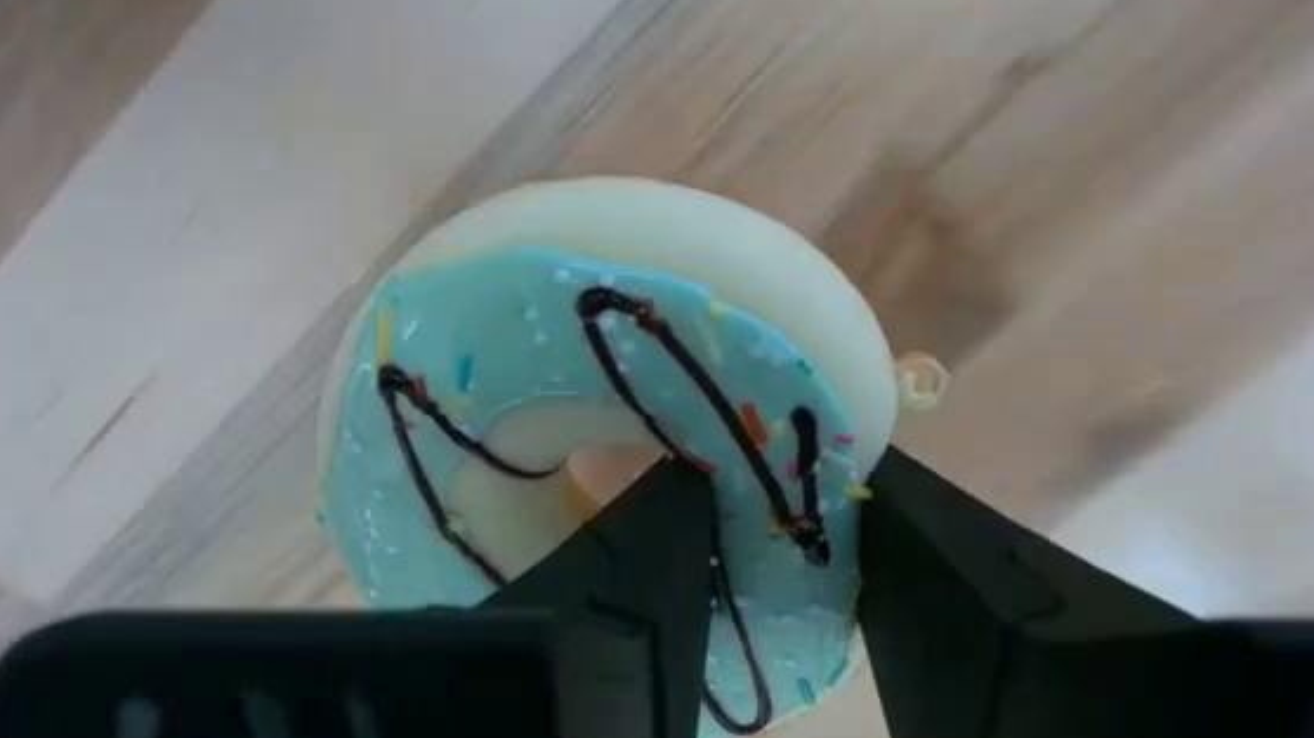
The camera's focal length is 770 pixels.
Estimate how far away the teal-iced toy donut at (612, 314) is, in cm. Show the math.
Real span ≈ 6.7 cm
Edge pixels: (357, 319), (856, 532)
Apparent span = √((856 − 357)² + (532 − 319)²) = 543 px
Depth = focal length × real span / apparent span = 770 × 6.7 / 543 = 9.5 cm
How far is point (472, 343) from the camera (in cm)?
9.3
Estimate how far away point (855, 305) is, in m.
0.094
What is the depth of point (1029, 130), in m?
0.128
